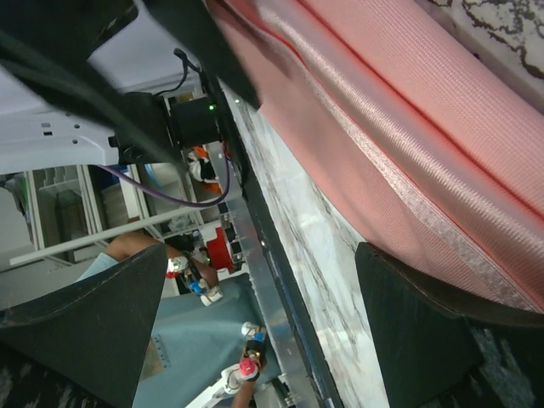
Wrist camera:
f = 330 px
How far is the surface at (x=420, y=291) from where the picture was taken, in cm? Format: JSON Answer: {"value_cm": 8.9}
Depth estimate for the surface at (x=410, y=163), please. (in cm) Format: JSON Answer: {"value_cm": 9.2}
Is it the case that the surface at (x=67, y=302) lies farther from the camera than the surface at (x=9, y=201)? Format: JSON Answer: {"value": false}
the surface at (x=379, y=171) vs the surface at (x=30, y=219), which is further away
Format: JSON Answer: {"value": "surface at (x=30, y=219)"}
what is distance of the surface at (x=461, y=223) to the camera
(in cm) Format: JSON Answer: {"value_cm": 8.1}
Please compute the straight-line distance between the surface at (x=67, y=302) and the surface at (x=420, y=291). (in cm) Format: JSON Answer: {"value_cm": 9.1}
